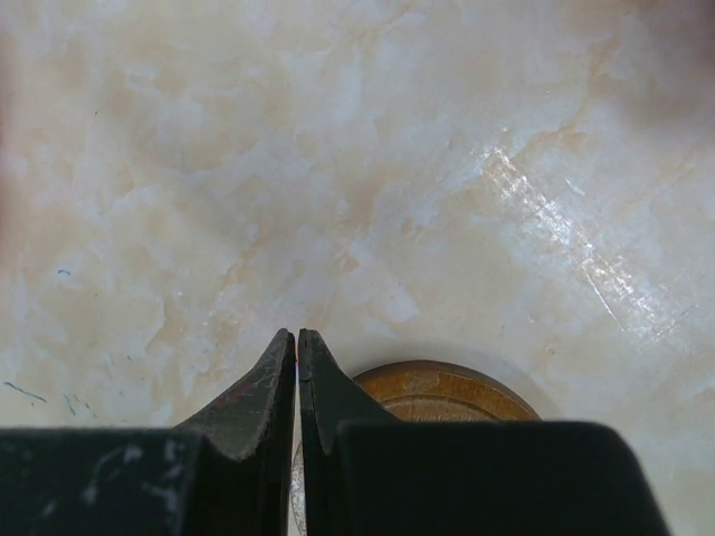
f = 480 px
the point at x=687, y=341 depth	7.2 inches
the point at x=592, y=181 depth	7.1 inches
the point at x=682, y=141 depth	6.9 inches
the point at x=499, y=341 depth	7.5 inches
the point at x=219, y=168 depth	7.7 inches
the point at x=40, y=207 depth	8.1 inches
